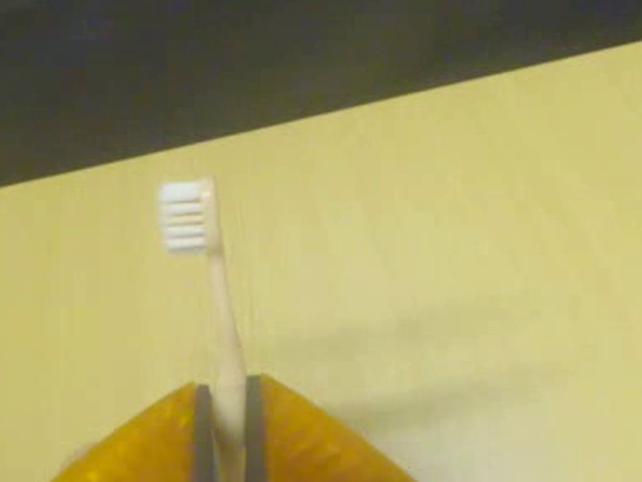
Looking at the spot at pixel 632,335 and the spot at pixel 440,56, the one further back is the spot at pixel 440,56.
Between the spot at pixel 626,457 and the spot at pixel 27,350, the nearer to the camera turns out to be the spot at pixel 626,457.
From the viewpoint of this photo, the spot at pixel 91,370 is 37.7 centimeters away.
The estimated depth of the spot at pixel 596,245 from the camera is 39.3 centimeters.
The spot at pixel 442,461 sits 31.8 centimeters from the camera.
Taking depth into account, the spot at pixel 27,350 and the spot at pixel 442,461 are 32.5 centimeters apart.
